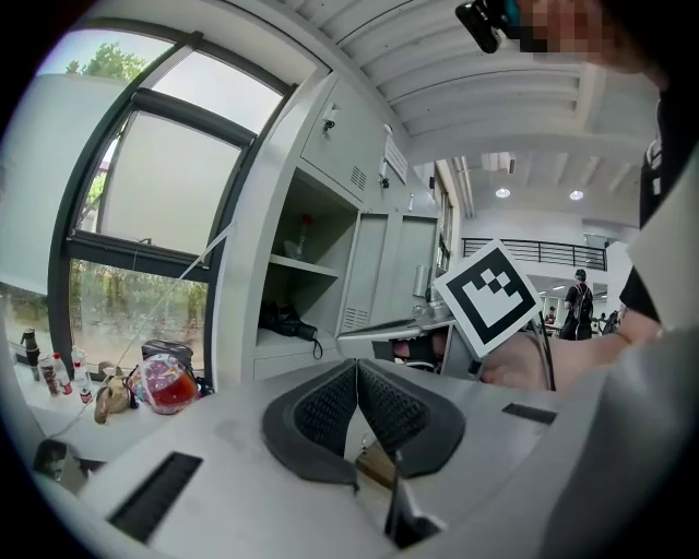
Relative to the camera, is the spot at (300, 354) nearer than the spot at (353, 299)? -> yes
How far away from the viewer does the spot at (476, 373) sit? -> 3.9 inches
distance from camera to the spot at (489, 188)? -> 165.0 inches
Compare the spot at (228, 210) with the spot at (501, 253): which one is closer to the camera? -> the spot at (501, 253)
For this image, determine the depth of the spot at (314, 377). -> 3.1 inches
